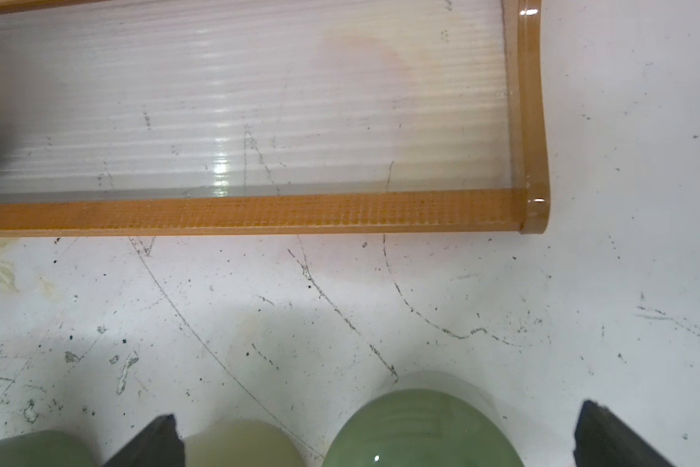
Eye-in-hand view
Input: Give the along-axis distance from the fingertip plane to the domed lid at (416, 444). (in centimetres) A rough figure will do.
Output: 3 centimetres
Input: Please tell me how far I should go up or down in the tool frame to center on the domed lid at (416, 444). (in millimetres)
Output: Down 51 millimetres
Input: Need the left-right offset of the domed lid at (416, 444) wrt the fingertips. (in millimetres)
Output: Right 14 millimetres
